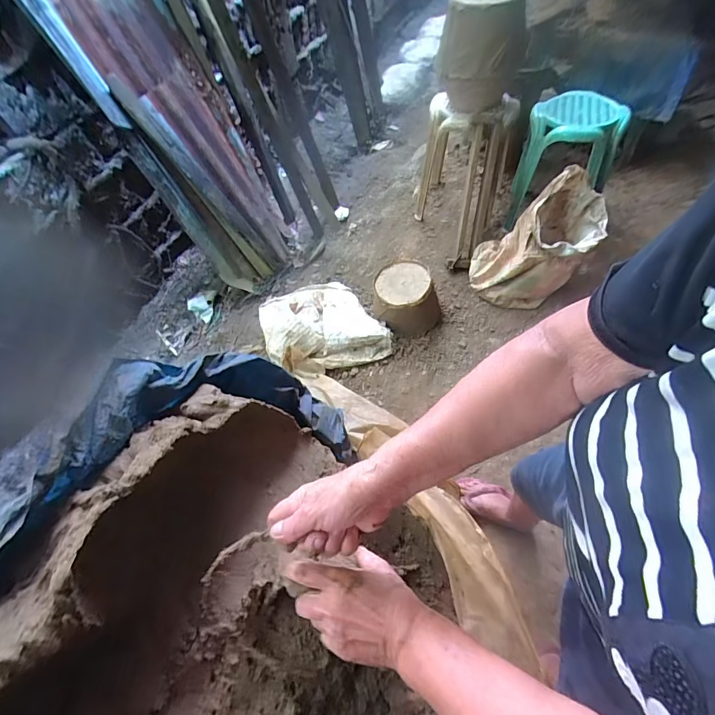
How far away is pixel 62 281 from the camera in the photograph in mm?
1554

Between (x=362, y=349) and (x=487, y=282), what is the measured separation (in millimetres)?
530

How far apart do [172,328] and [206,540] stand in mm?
1601

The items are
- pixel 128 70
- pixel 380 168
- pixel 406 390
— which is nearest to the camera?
pixel 406 390

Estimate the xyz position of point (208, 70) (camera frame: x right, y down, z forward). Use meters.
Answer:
(-0.645, -1.242, 1.664)

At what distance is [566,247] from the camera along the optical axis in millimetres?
1193

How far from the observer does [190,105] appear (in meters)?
1.591

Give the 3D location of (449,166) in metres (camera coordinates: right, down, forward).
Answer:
(0.446, -0.924, 1.863)

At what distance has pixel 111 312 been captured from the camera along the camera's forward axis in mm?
1831

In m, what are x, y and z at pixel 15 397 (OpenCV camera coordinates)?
(-1.388, 0.161, 1.562)

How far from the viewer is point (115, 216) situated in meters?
1.717

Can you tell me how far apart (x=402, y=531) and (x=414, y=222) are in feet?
4.810

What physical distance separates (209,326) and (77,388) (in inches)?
24.25

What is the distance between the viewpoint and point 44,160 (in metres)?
1.401

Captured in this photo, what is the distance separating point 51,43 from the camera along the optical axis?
1219mm

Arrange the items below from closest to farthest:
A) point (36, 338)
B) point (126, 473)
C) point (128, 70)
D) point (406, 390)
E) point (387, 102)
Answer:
point (126, 473) → point (406, 390) → point (128, 70) → point (36, 338) → point (387, 102)

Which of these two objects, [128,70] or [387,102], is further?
[387,102]

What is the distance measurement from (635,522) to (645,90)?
1909 mm

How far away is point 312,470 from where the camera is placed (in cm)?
53.1

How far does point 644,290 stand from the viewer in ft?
0.771

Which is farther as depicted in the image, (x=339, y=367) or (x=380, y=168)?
(x=380, y=168)

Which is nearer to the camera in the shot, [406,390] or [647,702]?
[647,702]

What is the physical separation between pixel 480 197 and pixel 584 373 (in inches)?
53.67
